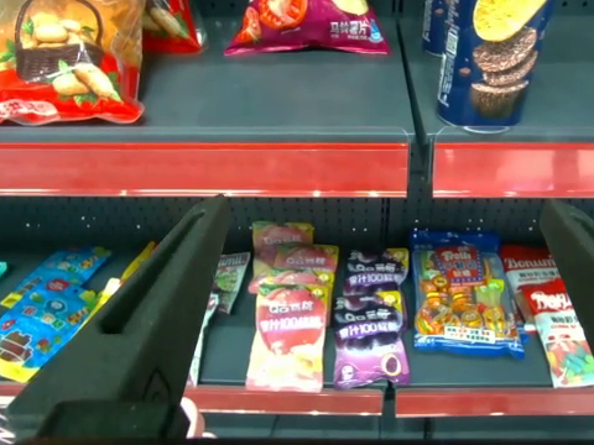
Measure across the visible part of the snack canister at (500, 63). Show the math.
Real size ≈ 6.1 cm
Opposite edges: (443, 57), (533, 68)
Size in pixels = √((533 - 443)² + (68 - 57)²) = 91 px
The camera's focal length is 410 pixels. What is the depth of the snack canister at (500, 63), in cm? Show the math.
Depth = focal length × real size / size in pixels = 410 × 6.1 / 91 = 27.5 cm
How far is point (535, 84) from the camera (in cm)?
36.3
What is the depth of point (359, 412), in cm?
57.8
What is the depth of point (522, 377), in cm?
57.9
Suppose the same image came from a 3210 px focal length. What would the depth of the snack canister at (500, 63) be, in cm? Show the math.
Depth = focal length × real size / size in pixels = 3210 × 6.1 / 91 = 215.2 cm
